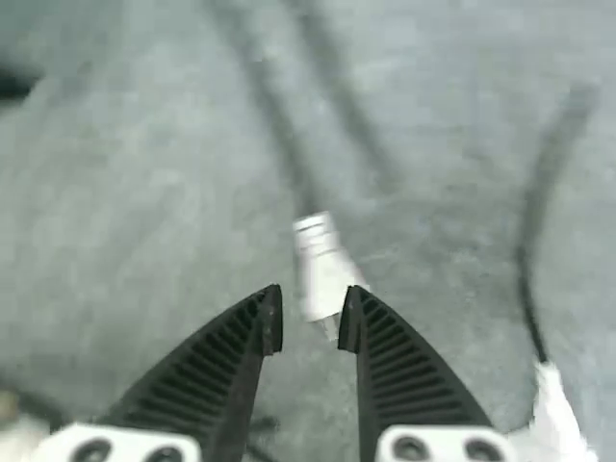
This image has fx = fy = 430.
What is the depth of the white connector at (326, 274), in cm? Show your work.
True size ≈ 2.3 cm
Edge pixels: (301, 287), (352, 262)
Size in pixels = √((352 - 301)² + (287 - 262)²) = 57 px
Distance from the camera = focal length · true size / size in pixels = 430 · 2.3 / 57 = 17.4 cm
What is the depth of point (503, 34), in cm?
17.7
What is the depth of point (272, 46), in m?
0.16
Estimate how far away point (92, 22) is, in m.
0.15
